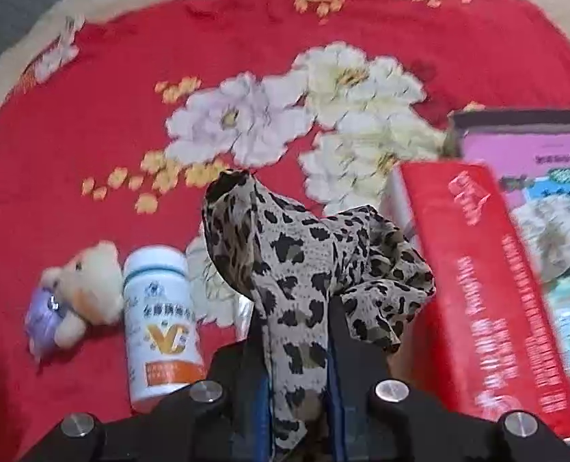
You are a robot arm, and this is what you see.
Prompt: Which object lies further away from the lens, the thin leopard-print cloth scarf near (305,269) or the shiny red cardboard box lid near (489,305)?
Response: The shiny red cardboard box lid

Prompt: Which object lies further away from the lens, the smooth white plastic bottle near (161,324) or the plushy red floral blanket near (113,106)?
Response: The plushy red floral blanket

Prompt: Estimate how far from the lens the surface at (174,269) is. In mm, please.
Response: 279 mm

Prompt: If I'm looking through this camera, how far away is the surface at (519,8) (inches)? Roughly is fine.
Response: 21 in

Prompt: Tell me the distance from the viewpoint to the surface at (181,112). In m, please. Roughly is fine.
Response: 0.45 m

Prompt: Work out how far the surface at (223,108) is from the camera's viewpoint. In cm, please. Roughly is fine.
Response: 45 cm

